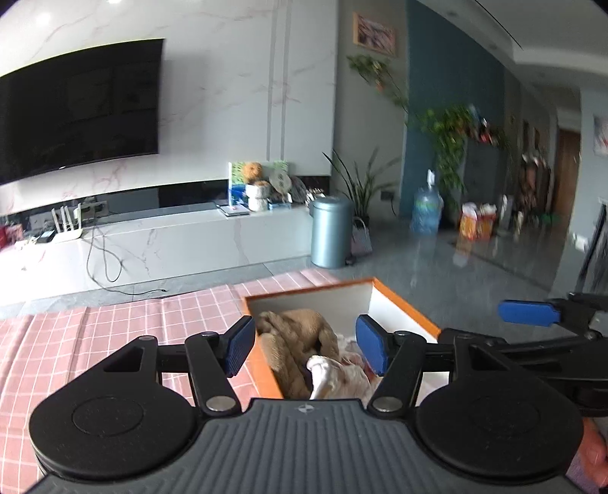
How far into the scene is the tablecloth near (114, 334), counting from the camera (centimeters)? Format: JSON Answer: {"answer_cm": 42}
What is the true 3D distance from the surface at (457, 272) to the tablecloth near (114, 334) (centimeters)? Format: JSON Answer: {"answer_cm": 185}
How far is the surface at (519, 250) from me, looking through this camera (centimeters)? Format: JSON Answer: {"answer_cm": 216}
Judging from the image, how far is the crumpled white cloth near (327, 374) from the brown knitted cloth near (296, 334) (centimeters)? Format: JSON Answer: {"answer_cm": 8}
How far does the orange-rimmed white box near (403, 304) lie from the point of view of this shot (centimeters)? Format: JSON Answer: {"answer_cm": 39}
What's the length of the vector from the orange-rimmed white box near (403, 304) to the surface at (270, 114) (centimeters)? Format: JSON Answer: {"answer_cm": 162}
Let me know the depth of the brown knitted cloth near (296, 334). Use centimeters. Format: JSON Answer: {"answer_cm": 31}
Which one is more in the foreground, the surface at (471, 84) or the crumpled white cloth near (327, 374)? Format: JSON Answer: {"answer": "crumpled white cloth near (327, 374)"}
